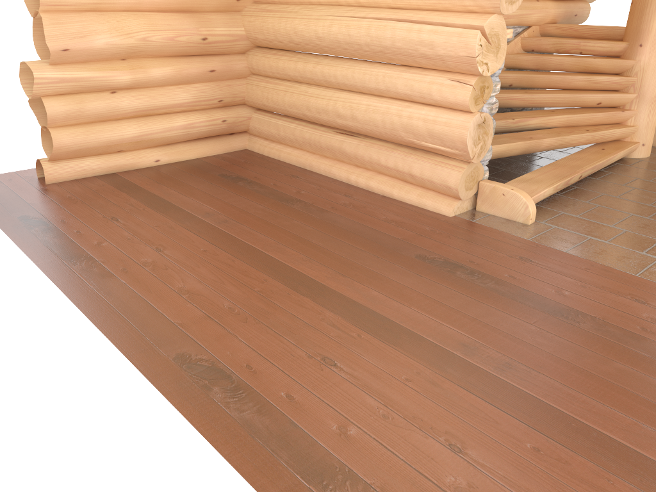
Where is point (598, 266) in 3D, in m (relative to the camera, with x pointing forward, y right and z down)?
(4.05, 1.92, 0.14)

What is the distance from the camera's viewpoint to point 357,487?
2.19 m

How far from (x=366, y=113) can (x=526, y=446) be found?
3.64 meters

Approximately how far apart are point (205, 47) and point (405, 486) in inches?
207

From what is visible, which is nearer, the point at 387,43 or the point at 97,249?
the point at 97,249

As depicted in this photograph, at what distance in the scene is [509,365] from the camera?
293 centimetres

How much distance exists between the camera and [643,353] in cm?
306

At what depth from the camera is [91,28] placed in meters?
5.31

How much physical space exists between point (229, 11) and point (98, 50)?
5.33 ft

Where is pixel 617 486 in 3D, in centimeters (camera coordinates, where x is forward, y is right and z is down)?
(221, 113, 94)

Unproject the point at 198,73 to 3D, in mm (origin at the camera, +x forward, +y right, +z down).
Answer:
(6206, -1417, -1879)

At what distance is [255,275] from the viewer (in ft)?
12.6

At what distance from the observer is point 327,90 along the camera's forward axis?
5812mm

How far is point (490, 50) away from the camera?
4.43 metres

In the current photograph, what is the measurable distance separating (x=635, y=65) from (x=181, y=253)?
5.59m

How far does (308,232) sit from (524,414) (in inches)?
93.3

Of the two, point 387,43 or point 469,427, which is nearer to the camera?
point 469,427

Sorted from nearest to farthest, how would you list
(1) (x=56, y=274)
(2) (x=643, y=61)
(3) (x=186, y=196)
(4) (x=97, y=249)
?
(1) (x=56, y=274)
(4) (x=97, y=249)
(3) (x=186, y=196)
(2) (x=643, y=61)

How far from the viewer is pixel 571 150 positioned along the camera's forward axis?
7.16 metres

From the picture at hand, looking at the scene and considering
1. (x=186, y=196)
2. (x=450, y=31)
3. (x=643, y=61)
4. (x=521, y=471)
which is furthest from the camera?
(x=643, y=61)

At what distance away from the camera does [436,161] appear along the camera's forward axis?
4992mm

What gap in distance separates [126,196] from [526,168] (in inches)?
167

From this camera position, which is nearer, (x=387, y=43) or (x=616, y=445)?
(x=616, y=445)
